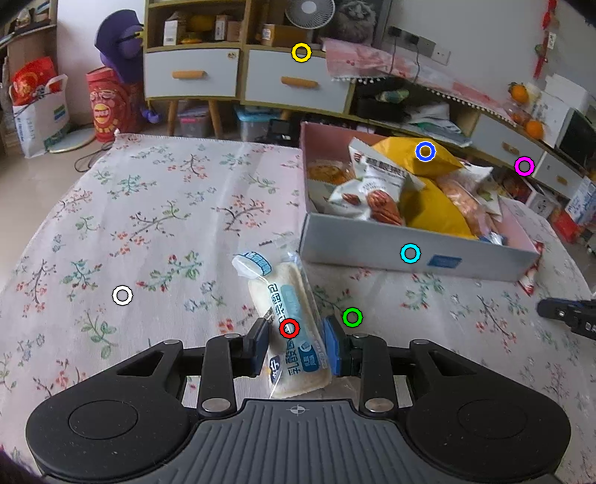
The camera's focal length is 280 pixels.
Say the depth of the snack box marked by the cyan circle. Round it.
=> Roughly 0.21 metres from the viewpoint.
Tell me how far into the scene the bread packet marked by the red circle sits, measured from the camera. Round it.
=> Roughly 0.13 metres from the viewpoint.
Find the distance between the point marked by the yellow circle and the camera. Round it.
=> Approximately 0.74 metres.
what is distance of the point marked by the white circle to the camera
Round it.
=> Maybe 0.17 metres.
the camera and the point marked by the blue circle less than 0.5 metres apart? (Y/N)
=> Y
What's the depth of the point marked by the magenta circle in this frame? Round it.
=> Its depth is about 0.97 metres.
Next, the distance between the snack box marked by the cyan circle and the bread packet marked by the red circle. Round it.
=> My estimate is 0.13 metres.
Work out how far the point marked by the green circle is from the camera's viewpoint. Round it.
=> Looks like 0.19 metres.
